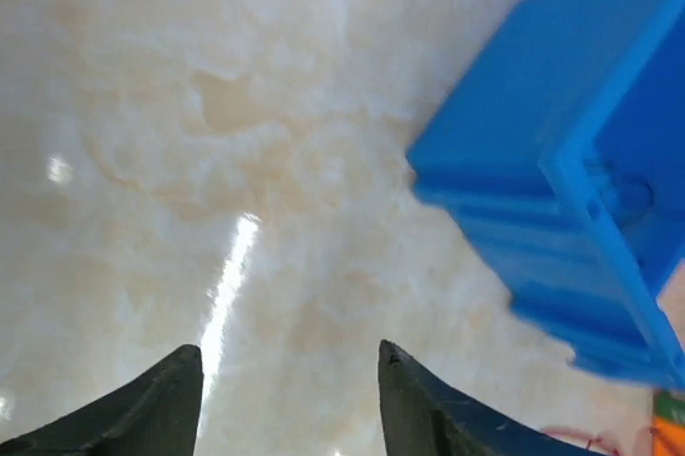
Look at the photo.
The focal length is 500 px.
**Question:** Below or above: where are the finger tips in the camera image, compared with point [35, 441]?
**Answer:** Above.

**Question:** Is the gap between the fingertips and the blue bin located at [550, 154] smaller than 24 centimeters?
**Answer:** Yes.

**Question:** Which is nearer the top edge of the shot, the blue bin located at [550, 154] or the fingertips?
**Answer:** The blue bin located at [550, 154].

